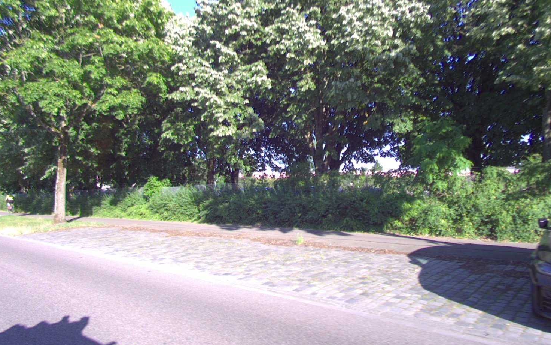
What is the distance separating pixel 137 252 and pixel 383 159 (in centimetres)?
2252

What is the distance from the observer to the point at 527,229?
9.92m

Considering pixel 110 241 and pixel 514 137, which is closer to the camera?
pixel 110 241

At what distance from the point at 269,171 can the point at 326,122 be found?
1788 cm

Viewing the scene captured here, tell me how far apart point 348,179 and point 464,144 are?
4436 mm

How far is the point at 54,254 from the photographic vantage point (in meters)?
11.0

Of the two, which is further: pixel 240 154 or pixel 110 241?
pixel 240 154

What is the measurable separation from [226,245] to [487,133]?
14.2 metres

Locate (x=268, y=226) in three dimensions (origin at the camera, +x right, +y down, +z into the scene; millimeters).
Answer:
(-295, 2234, 15747)

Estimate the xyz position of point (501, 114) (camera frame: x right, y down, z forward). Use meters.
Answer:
(9.15, -2.25, 15.46)

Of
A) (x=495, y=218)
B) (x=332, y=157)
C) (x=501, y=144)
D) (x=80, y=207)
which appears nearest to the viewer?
(x=495, y=218)

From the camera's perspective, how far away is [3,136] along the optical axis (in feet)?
96.2

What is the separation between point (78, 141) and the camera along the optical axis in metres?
22.8

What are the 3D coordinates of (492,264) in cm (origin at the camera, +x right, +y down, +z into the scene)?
(448, 186, 775)

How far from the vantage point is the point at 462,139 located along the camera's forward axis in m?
12.3

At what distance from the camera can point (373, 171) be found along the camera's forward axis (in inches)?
577

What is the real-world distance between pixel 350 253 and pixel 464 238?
11.8 ft

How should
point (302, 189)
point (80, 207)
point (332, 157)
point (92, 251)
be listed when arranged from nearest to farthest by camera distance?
point (92, 251)
point (302, 189)
point (332, 157)
point (80, 207)

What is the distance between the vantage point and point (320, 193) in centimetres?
1501

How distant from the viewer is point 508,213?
34.1ft

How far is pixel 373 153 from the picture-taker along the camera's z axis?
29529mm

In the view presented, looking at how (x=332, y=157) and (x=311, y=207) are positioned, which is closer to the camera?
(x=311, y=207)

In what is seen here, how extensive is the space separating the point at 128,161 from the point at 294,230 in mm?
14669
